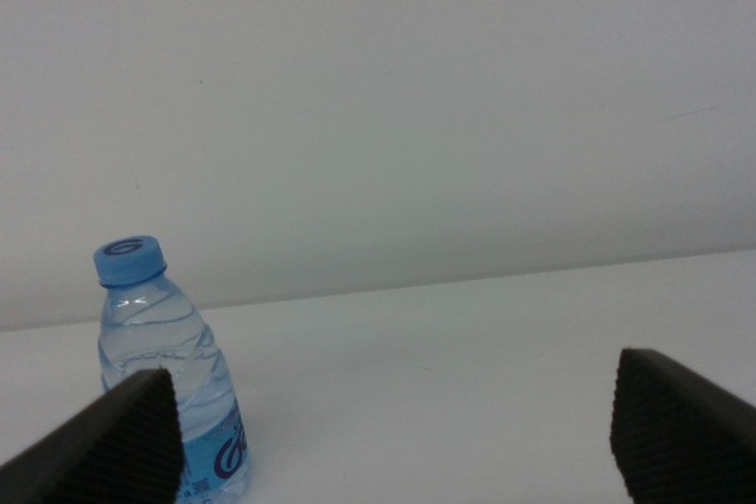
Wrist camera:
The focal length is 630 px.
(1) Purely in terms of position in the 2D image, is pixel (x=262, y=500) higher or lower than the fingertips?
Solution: In the 2D image, pixel (x=262, y=500) appears lower than the fingertips.
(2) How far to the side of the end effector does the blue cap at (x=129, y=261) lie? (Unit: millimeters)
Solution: Best guess: 131 mm left.
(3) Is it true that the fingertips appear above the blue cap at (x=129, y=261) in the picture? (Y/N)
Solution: N.
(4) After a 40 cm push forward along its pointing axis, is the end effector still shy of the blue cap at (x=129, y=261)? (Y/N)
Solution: N
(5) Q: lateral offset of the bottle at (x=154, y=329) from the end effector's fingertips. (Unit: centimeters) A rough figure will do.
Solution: Probably 12 cm left.
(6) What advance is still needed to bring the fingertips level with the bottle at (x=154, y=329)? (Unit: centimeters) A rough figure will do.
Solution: Roughly 19 cm ahead of the tips.
